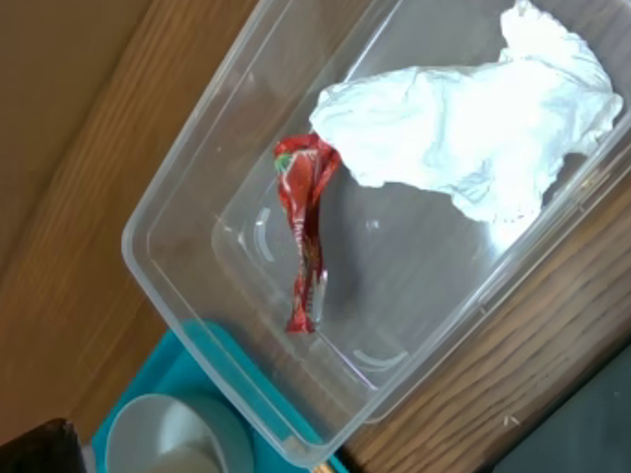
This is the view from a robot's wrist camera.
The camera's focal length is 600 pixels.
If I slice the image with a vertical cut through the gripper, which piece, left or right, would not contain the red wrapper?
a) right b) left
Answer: a
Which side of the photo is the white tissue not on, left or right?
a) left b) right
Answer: a
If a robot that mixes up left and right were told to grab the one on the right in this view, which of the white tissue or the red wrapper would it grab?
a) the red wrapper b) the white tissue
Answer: a
